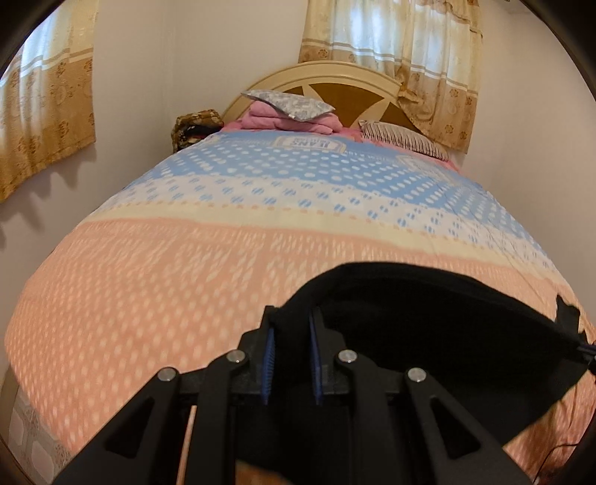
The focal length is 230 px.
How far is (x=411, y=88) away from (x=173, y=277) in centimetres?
191.3

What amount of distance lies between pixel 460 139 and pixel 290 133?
147.6 centimetres

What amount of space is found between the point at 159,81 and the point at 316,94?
1.21 meters

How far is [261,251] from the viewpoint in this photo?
33.9cm

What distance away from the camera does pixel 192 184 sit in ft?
1.67

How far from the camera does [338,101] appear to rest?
135.3 cm

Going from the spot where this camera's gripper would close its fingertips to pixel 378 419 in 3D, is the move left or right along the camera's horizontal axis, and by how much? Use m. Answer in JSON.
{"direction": "right", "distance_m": 0.022}

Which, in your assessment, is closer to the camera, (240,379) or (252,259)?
(240,379)

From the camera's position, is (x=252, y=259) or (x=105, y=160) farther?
(x=105, y=160)

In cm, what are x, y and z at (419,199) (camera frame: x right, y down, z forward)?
(37.3, -16.2, 57.2)

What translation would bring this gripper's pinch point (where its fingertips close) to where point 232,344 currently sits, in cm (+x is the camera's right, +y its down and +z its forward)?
(-6.0, 5.7, 8.8)

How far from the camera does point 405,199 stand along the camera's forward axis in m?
0.55

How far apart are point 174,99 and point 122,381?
206.0 cm

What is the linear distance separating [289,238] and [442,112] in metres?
1.83

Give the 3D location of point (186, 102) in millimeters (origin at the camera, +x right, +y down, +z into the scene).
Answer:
(-854, -1254, 1422)

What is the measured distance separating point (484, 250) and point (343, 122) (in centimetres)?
142.3

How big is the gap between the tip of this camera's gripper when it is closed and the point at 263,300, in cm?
14.5

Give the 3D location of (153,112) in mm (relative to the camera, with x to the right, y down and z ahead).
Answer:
(-1019, -1063, 1226)

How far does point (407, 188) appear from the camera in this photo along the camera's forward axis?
622mm

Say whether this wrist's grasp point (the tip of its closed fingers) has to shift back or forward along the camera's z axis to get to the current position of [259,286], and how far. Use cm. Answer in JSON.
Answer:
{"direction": "forward", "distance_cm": 15.6}

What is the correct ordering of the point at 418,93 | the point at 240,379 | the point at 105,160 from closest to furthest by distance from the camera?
the point at 240,379, the point at 105,160, the point at 418,93

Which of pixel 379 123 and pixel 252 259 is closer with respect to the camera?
pixel 252 259

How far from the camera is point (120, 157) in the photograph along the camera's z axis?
1.07m

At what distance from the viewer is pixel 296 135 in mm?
1023

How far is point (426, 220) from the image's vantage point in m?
0.47

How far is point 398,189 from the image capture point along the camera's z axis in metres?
0.61

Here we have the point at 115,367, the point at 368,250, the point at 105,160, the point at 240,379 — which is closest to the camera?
the point at 240,379
